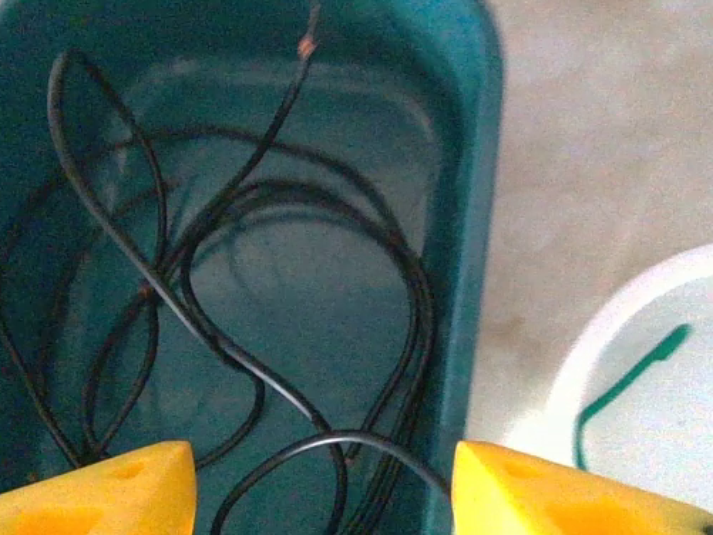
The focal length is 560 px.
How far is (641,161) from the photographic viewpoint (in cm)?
19.7

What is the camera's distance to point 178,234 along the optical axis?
215mm

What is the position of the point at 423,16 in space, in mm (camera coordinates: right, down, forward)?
(20, -75, 167)

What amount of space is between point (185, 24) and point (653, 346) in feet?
0.627

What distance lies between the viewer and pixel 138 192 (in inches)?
8.66

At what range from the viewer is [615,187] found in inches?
7.74

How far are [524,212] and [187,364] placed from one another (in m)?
0.135

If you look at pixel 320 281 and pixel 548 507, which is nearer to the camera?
pixel 548 507

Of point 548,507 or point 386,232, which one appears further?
point 386,232

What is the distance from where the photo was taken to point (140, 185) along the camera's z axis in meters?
0.221

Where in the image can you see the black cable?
(207,327)

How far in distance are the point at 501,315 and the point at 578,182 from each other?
53 millimetres

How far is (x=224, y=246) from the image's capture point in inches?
8.33

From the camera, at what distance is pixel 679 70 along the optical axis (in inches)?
7.85

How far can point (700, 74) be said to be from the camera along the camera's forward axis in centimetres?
19.8

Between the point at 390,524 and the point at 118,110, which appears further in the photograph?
the point at 118,110

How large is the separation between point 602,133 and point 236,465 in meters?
0.175

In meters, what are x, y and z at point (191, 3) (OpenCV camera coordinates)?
(-0.057, -0.092, 0.189)
